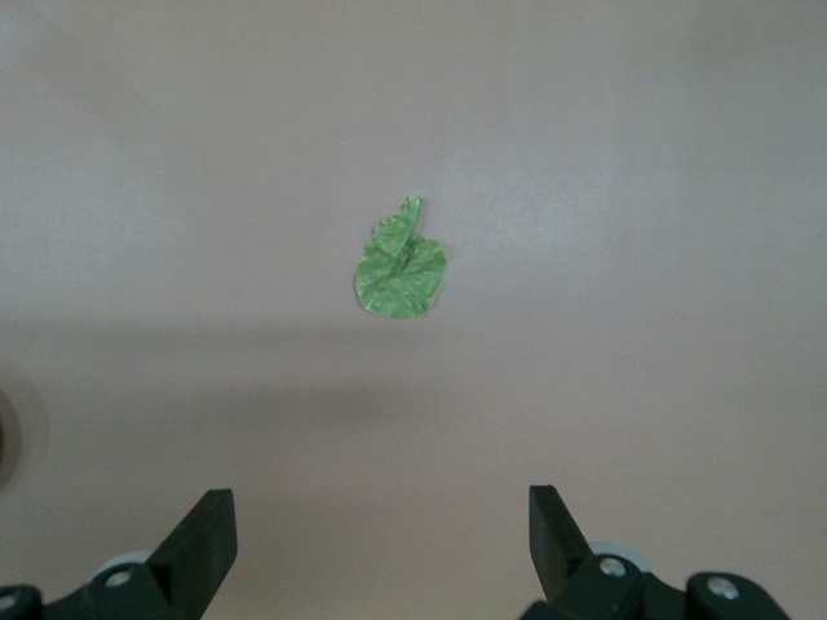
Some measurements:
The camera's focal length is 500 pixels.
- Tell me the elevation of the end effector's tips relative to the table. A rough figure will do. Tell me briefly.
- I'd estimate 45 centimeters.
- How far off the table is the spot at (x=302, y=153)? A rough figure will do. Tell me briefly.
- It's 0 centimeters up.
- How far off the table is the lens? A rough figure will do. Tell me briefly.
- The camera is at 61 centimeters.
